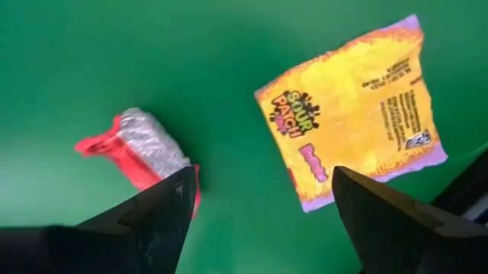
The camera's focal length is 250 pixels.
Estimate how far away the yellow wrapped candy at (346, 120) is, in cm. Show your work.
True size ~ 7.6 cm
Opposite edges: (279, 148), (427, 88)
Apparent size = sqrt((427 - 279)**2 + (148 - 88)**2) = 160 px
Depth = focal length * true size / apparent size = 250 * 7.6 / 160 = 11.9 cm
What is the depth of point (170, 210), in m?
0.076
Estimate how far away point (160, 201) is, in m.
0.071
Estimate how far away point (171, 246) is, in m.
0.077
